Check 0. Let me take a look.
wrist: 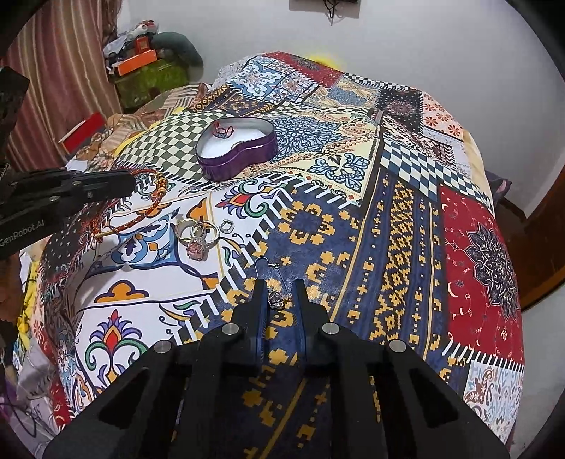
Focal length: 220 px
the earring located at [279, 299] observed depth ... 12.0cm
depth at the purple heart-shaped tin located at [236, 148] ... 22.8cm
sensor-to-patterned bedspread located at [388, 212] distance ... 18.0cm
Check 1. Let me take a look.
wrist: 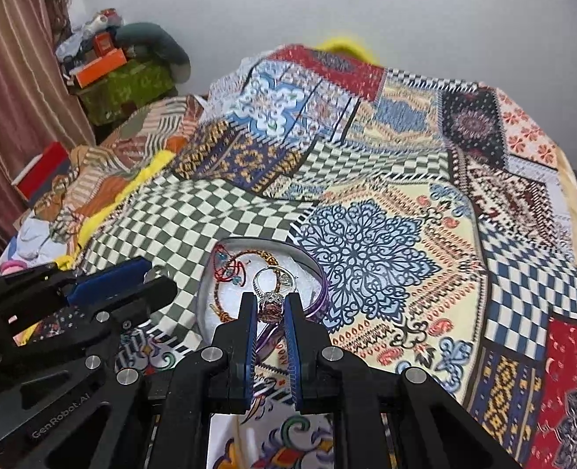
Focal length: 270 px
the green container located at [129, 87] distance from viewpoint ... 111.4cm
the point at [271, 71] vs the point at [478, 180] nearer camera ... the point at [478, 180]
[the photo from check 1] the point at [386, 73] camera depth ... 56.4cm
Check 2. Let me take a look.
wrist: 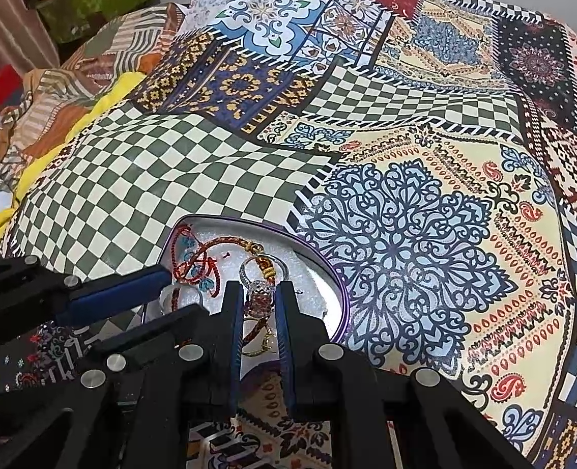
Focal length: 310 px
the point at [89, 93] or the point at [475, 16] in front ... the point at [475, 16]
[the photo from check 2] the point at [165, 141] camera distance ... 22.9cm
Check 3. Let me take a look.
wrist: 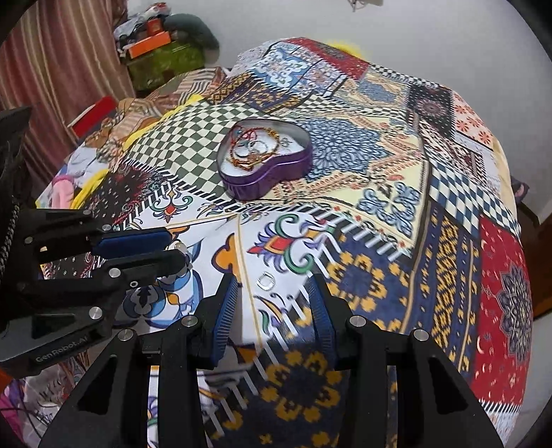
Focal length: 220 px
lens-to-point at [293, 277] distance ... 13.2cm
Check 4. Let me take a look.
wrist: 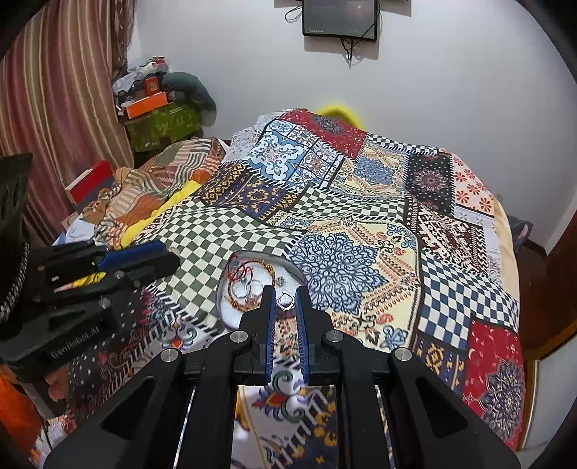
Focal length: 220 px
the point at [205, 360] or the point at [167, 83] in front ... the point at [205, 360]
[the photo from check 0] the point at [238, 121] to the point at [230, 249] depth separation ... 12.5cm
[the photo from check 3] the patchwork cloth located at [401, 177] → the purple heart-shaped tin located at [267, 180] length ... 12.9cm
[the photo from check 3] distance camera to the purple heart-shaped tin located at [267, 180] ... 20.9cm
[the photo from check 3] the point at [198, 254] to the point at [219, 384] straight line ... 9.0cm
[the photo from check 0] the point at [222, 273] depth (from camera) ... 13.3cm
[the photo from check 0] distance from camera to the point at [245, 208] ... 17.0cm
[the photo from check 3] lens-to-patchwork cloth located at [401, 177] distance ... 17.5cm
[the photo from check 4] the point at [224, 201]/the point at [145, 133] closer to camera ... the point at [224, 201]
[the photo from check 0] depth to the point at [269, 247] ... 14.6cm
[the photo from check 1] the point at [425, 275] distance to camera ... 19.5cm
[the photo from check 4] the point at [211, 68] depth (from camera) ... 118.4cm
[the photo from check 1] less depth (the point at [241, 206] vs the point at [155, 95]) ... the point at [241, 206]
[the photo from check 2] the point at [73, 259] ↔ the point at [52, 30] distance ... 164.8cm
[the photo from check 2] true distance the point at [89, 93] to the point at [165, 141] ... 64.4cm
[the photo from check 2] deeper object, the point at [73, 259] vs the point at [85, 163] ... the point at [85, 163]
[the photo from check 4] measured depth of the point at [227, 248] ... 30.7cm
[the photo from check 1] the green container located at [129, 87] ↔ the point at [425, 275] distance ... 155.6cm
